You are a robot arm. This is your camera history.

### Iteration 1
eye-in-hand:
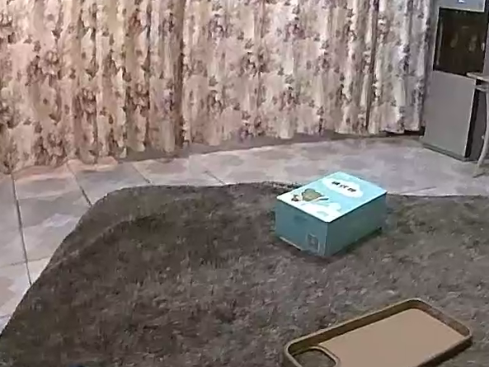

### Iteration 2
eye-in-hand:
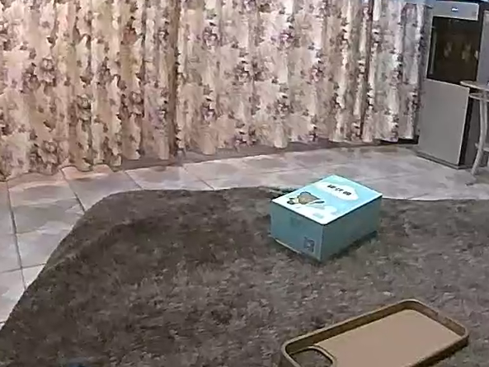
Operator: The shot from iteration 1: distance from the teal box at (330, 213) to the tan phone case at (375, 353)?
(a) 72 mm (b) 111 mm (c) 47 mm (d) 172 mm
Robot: (d)
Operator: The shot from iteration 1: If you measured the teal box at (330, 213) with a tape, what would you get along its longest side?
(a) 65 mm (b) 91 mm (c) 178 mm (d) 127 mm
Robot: (d)
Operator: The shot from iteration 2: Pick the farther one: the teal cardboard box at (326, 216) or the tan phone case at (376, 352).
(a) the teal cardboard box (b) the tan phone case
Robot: (a)
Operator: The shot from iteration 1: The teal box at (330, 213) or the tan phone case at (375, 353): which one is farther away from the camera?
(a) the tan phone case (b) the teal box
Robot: (b)
